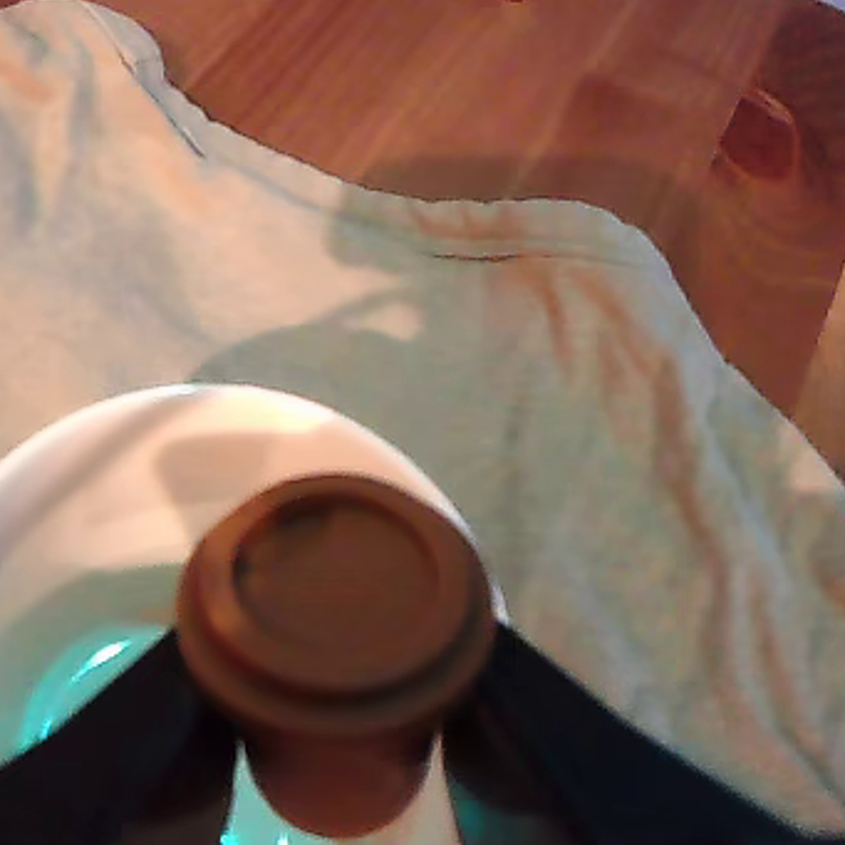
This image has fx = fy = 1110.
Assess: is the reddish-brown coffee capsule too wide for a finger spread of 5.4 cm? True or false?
False
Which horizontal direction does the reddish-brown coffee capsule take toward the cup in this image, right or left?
Left
